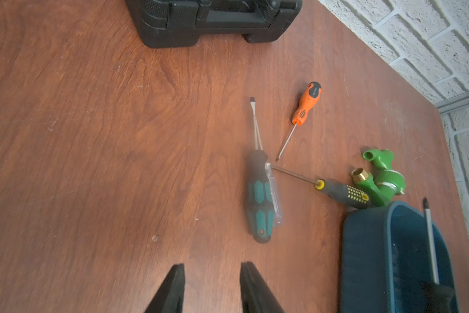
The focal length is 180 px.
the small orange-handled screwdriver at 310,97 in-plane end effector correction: Right: 15 cm; up: 5 cm.
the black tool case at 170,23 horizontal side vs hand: Left.
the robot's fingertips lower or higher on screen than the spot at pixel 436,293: Higher.
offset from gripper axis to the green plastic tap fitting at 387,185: Right: 31 cm; down: 9 cm.
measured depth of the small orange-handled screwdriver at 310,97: 29 cm.
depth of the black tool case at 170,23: 19 cm.
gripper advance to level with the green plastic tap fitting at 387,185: 21 cm.
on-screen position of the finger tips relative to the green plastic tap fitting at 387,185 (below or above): Below.
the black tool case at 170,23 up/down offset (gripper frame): Up: 13 cm.
